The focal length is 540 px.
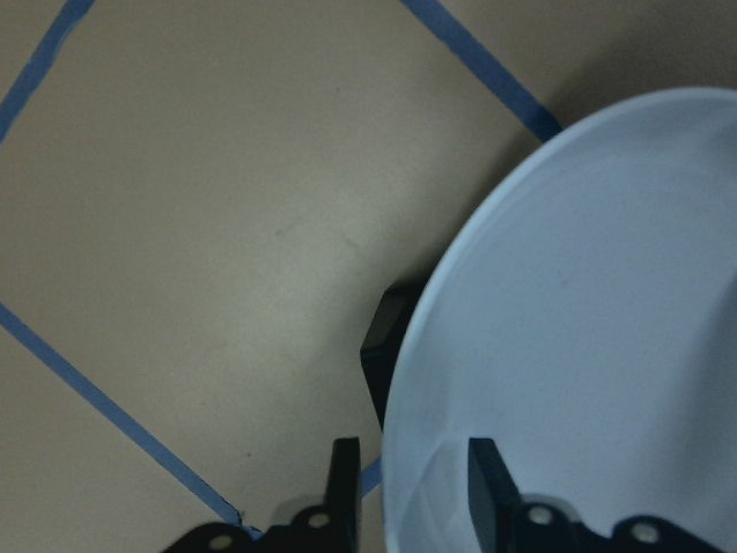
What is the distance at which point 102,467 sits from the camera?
0.277 metres

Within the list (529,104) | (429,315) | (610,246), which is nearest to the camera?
(429,315)

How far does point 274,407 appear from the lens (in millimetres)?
257

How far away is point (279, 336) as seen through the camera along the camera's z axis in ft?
0.814

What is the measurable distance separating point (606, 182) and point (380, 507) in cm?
18.6

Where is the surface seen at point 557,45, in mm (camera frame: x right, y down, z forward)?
(73, -89, 207)

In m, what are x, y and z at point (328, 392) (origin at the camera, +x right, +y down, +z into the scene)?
(-0.019, 0.055, 0.252)

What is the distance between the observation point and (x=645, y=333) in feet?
0.625

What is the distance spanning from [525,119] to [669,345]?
10.1 centimetres

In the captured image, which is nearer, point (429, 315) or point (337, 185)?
point (429, 315)

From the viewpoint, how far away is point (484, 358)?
0.574 ft

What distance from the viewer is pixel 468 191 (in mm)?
223

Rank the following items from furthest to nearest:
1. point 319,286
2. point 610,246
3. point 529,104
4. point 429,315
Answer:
point 319,286
point 529,104
point 610,246
point 429,315

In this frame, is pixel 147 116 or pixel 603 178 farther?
pixel 147 116

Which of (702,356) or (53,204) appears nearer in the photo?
(702,356)

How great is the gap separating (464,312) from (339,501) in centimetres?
6.9

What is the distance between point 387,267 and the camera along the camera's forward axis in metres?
0.235

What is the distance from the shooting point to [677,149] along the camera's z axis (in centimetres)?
16.4

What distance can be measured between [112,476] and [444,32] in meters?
0.265

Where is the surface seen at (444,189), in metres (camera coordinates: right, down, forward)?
(0.032, -0.036, 0.224)

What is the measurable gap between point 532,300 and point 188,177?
15.5 centimetres

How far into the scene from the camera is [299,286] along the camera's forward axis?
24.1 cm

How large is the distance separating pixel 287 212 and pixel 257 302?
4.4 cm
